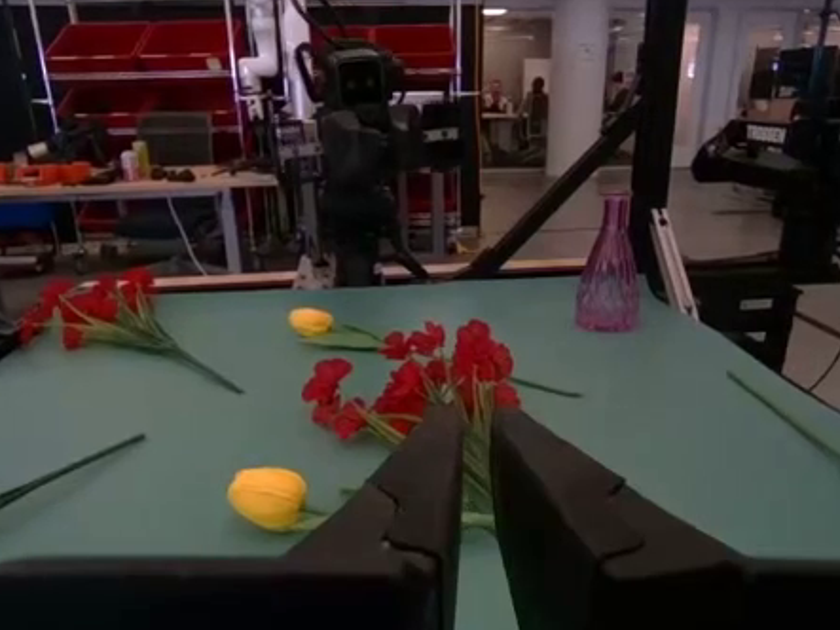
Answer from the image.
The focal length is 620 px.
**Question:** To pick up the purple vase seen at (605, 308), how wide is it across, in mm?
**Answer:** Approximately 50 millimetres.

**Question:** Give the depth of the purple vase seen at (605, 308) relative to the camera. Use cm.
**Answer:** Approximately 66.2 centimetres.

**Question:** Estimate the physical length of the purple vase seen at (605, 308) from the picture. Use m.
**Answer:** Approximately 0.144 metres.

